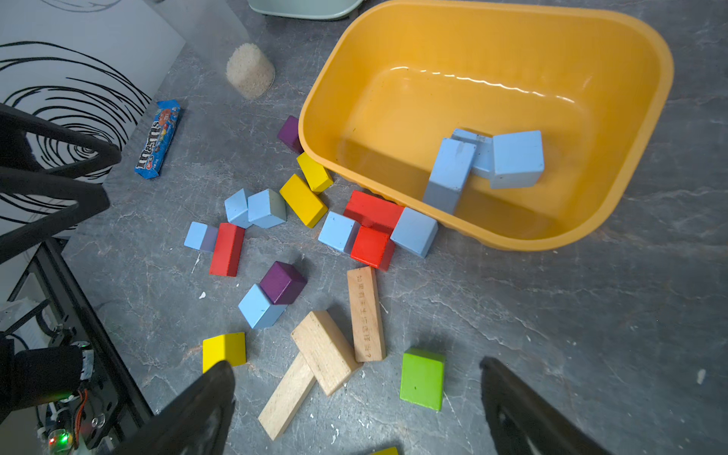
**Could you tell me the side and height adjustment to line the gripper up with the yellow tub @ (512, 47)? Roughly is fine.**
right 13 centimetres, up 12 centimetres

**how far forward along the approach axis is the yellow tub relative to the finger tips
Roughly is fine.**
19 centimetres

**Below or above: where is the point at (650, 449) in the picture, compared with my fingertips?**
below

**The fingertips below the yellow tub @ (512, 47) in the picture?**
yes

